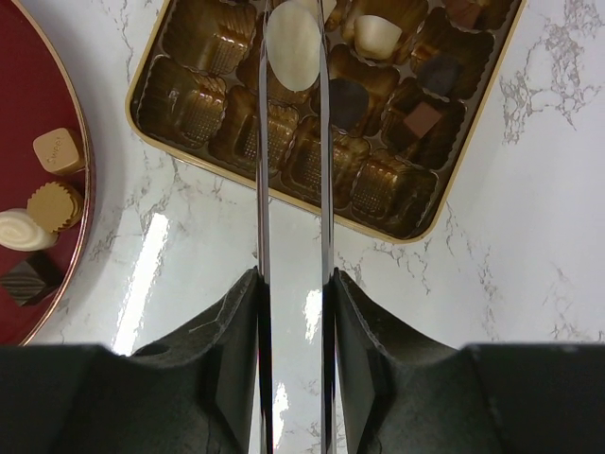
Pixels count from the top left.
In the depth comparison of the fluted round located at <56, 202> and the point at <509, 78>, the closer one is the fluted round located at <56, 202>.
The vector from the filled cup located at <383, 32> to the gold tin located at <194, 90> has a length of 0.123 meters.
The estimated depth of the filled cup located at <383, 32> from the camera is 0.218 meters.
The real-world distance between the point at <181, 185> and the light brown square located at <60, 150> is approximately 0.077 meters.
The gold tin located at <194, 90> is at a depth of 0.240 meters.
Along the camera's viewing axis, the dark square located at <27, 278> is 0.229 meters out.
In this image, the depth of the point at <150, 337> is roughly 0.255 meters.
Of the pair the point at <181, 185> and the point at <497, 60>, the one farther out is the point at <181, 185>.
